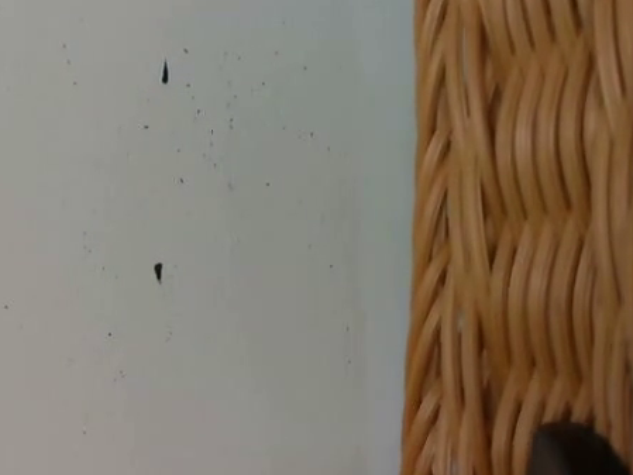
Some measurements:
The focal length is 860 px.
Depth reading at the spot at x=57, y=175?
(a) 35.9 cm
(b) 22.7 cm
-> (b) 22.7 cm
What depth would a depth sensor at the camera report for the spot at x=158, y=116?
(a) 2.6 cm
(b) 24.4 cm
(c) 11.6 cm
(d) 5.5 cm
-> (b) 24.4 cm
What's the depth to the spot at x=343, y=65?
(a) 75.6 cm
(b) 27.2 cm
(c) 53.7 cm
(d) 38.2 cm
-> (b) 27.2 cm
Looking at this photo, what's the depth of the spot at x=240, y=346?
(a) 12.3 cm
(b) 25.3 cm
-> (b) 25.3 cm
Please report the distance between the lens and the spot at x=206, y=106.
(a) 43.0 cm
(b) 25.2 cm
-> (b) 25.2 cm
